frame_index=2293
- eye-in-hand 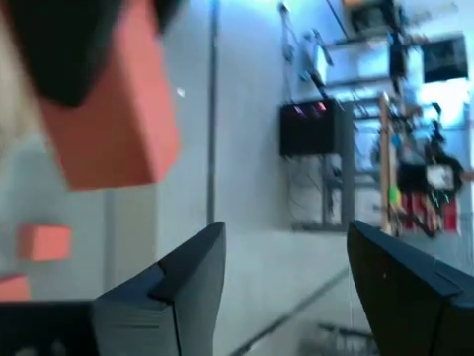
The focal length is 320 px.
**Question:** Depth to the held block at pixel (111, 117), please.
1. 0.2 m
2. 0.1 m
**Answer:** 2.

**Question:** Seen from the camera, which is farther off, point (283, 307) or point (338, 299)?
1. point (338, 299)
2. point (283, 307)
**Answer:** 1.

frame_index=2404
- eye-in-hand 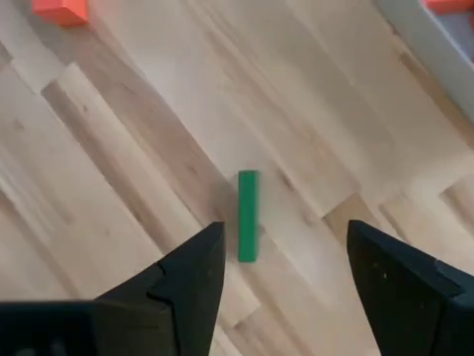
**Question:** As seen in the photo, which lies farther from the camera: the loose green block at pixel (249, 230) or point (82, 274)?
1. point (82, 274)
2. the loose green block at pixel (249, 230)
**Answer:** 1.

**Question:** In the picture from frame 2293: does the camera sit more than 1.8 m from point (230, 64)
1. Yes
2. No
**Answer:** 1.

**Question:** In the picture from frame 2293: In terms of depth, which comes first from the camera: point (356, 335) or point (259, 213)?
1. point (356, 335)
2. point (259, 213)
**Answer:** 2.

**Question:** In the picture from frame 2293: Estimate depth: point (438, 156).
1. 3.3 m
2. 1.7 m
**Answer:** 1.

